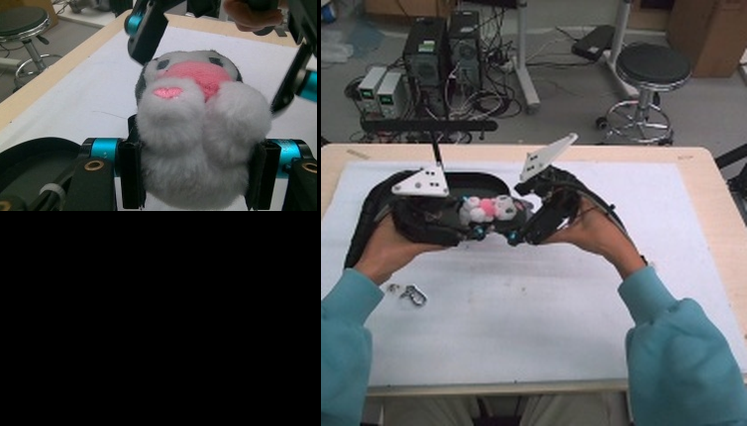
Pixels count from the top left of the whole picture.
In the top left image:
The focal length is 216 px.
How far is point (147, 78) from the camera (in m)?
0.098
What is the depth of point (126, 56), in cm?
46.4
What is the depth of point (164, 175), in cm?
7.0
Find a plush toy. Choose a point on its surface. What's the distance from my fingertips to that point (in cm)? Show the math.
Where the fingertips would meet: pixel (186, 132), depth: about 11.4 cm
Plush toy: pixel (196, 134), depth: about 6.7 cm
Ahead = object depth - fingertip depth = 6.7 - 11.4 = -4.7 cm
Right of the fingertips: about -0.1 cm
Down from the fingertips: about -0.3 cm
Distance = sqrt(ahead^2 + right^2 + down^2) = sqrt((-4.7)^2 + (-0.1)^2 + (-0.3)^2) = 4.7 cm
